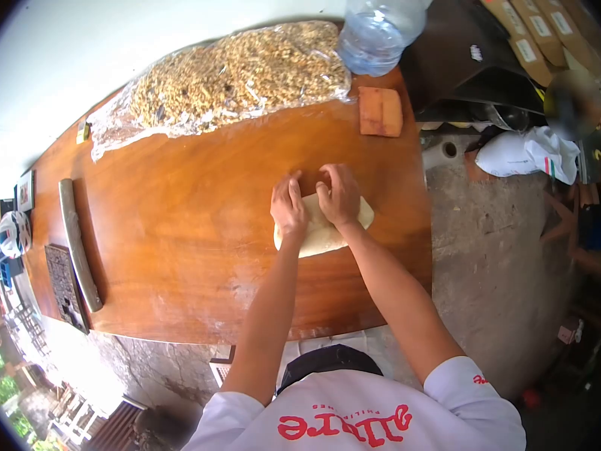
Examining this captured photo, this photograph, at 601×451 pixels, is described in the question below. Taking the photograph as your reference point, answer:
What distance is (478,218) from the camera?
1.28 metres

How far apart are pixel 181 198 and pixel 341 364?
587 millimetres

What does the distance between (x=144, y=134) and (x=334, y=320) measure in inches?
29.90

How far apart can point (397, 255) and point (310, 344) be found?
0.39 m

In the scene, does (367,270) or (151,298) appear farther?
(151,298)

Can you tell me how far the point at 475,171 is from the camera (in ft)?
4.04

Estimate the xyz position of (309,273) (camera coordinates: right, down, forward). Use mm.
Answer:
(23, 122, 580)

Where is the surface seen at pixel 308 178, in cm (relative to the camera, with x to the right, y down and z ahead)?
(2.0, -11.5, 55.2)

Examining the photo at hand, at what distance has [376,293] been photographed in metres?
0.38

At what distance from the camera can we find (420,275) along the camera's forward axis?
0.57 meters

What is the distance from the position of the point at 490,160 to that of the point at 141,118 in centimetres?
178.5

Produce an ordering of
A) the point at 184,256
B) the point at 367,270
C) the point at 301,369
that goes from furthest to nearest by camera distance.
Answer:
the point at 184,256 > the point at 301,369 > the point at 367,270

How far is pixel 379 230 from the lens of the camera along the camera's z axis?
21.96 inches

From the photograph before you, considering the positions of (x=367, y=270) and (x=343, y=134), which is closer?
(x=367, y=270)

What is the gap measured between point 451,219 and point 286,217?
1.26m

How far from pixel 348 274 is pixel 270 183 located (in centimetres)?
30.3

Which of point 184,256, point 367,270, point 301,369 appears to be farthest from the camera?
point 184,256

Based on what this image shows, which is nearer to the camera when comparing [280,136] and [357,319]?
[280,136]

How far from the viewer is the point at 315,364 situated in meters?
0.49

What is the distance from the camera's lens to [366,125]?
50.9 centimetres

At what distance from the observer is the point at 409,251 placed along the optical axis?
0.56m

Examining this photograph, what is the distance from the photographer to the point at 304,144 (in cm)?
54.2

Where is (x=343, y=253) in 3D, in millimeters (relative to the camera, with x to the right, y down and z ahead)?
(109, 72, 576)
